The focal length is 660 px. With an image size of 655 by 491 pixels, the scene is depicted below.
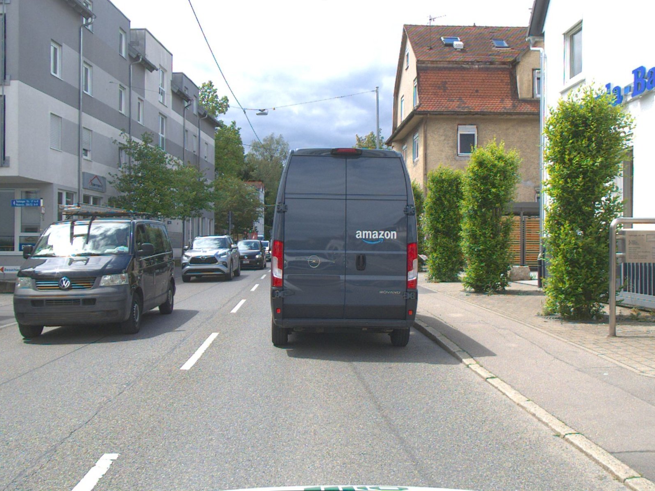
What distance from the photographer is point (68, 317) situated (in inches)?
406

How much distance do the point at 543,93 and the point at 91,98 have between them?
21.1 meters

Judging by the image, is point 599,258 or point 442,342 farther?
point 599,258

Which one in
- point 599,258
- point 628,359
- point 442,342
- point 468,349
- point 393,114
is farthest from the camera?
point 393,114

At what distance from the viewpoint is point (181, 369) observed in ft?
25.8

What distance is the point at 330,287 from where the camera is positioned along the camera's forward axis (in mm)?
8705

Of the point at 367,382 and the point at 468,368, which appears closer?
the point at 367,382

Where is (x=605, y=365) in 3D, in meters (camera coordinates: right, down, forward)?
(3.30, 1.36, 7.87)

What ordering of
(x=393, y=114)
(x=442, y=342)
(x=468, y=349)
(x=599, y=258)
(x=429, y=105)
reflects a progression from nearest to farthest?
(x=468, y=349)
(x=442, y=342)
(x=599, y=258)
(x=429, y=105)
(x=393, y=114)

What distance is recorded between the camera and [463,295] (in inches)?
656

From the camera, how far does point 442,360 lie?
342 inches

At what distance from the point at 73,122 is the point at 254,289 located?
1328cm

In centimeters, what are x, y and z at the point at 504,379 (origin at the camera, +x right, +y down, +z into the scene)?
(197, 143, 739)

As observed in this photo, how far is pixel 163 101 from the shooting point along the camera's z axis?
42.8 meters

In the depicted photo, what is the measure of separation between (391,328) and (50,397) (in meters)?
4.17

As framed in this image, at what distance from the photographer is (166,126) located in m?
42.7

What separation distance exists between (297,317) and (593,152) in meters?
6.14

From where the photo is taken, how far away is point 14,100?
24250 mm

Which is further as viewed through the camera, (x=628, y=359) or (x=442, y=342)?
(x=442, y=342)

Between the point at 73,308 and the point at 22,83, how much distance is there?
17.1 metres

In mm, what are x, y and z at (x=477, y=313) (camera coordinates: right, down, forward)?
(2963, 1270, 13071)

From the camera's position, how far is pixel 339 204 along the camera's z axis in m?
8.72

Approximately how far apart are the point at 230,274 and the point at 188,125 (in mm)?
25005
